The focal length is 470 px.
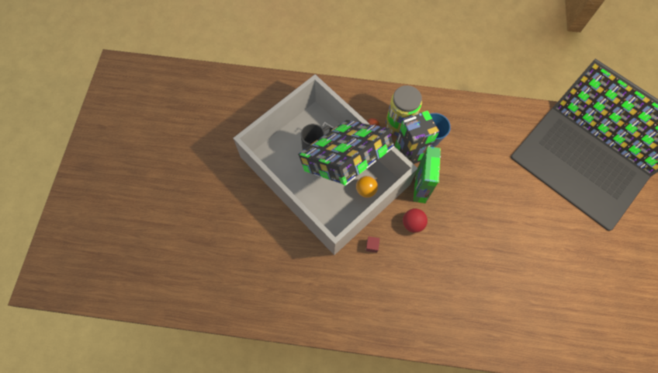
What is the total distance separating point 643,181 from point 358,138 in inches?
33.29

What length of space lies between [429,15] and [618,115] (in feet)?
4.35

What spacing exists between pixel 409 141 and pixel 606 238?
0.62 m

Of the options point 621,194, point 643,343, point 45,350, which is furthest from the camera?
point 45,350

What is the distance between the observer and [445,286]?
4.079ft

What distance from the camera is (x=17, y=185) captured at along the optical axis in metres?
2.04

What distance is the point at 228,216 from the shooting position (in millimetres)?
1308

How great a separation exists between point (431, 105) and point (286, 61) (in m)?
1.06

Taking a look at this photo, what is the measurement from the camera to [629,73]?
228.6 centimetres

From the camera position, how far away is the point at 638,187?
1.34 metres

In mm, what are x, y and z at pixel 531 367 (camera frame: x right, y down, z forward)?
(508, 451, 1172)

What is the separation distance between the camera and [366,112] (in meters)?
1.44

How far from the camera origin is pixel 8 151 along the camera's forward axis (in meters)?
2.10

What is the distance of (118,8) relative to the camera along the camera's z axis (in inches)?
94.50

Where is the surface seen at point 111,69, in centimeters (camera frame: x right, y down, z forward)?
(-68.9, -36.9, 148.2)

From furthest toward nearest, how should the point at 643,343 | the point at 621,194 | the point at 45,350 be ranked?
the point at 45,350 → the point at 621,194 → the point at 643,343

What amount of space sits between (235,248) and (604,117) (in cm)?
110.5

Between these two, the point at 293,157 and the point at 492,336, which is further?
the point at 293,157

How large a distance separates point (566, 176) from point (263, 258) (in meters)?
0.89

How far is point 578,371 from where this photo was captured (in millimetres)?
1169

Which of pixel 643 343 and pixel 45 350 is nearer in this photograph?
pixel 643 343

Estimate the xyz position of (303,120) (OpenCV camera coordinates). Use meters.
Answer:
(-0.079, -0.198, 1.418)
